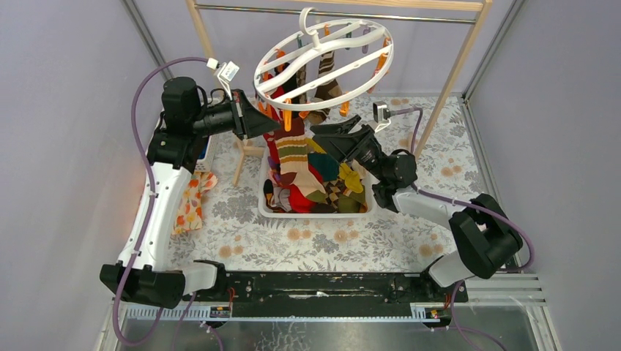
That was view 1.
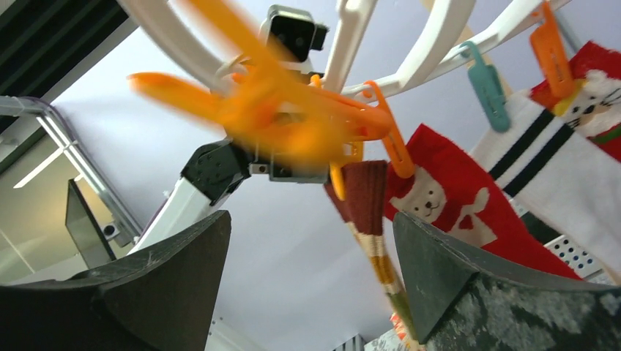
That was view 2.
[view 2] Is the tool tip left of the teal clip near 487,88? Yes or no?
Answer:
Yes
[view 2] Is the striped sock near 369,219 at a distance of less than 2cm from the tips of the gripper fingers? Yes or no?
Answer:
No
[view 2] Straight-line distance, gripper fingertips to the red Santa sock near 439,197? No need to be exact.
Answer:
~13cm
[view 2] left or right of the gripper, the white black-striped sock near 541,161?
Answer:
Right
